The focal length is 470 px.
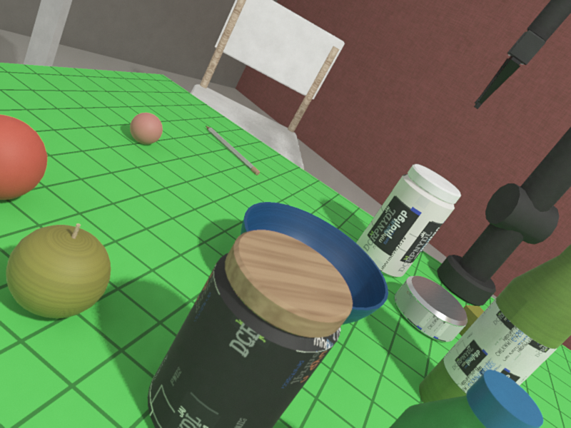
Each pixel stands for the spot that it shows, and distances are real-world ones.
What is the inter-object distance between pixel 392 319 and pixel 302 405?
0.21m

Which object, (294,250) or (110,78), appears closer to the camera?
(294,250)

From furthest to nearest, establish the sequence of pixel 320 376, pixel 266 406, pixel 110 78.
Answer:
pixel 110 78, pixel 320 376, pixel 266 406

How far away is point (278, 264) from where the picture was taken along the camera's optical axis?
25.5 centimetres

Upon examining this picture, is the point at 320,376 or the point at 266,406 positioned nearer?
the point at 266,406

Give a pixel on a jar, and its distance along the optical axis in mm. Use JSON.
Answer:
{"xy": [250, 336], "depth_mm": 231}

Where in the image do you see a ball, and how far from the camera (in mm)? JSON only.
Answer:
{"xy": [145, 128], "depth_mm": 576}

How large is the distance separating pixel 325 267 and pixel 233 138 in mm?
555

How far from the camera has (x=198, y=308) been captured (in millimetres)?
257

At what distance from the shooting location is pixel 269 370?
238 millimetres

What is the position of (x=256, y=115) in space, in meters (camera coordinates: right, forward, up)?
(-0.112, 1.821, 0.381)

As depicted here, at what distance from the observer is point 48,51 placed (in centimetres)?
164.5

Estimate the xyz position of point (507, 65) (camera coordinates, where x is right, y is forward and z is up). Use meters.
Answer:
(0.401, 0.849, 0.268)

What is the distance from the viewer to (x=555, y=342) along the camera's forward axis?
378 millimetres

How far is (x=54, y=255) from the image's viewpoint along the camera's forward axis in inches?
11.14

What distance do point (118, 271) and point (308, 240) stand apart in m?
0.22

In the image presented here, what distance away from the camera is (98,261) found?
301 mm

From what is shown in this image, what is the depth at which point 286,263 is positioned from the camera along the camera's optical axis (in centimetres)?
25.9

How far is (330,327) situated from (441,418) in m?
0.07

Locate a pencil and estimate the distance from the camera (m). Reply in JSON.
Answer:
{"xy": [233, 150], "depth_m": 0.728}
